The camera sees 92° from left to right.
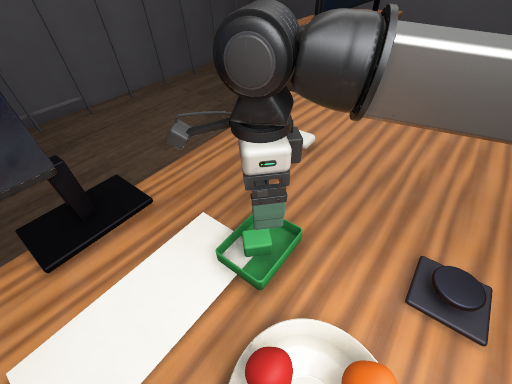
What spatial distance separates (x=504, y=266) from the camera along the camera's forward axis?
0.411 m

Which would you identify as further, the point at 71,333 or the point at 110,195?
the point at 110,195

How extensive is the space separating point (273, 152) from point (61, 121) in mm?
3133

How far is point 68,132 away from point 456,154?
2.923 m

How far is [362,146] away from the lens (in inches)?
27.07

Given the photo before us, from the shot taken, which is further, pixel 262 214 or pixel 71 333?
pixel 71 333

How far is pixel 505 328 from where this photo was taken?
34.4 centimetres

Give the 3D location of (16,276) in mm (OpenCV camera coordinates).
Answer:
(-416, 147, 432)

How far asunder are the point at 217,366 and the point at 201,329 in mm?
53

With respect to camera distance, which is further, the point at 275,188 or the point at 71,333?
the point at 71,333

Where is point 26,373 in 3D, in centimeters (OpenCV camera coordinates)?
(-29.6, 23.4, 32.2)

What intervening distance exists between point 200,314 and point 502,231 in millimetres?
558

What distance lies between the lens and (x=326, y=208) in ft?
1.713

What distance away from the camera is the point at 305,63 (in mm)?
197

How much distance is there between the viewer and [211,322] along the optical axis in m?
0.365

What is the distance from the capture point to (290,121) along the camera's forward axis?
0.271 metres

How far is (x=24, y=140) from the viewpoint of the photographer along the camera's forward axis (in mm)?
368

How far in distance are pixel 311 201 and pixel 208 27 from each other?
13.110 feet

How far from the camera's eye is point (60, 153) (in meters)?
2.106

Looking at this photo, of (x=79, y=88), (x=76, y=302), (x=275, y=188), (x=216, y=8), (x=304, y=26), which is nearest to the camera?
(x=304, y=26)

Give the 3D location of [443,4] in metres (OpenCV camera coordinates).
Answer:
(2.037, -2.037, 2.707)

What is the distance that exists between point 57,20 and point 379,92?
3260 millimetres

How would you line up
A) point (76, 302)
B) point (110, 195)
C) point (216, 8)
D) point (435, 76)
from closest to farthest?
point (435, 76) → point (76, 302) → point (110, 195) → point (216, 8)
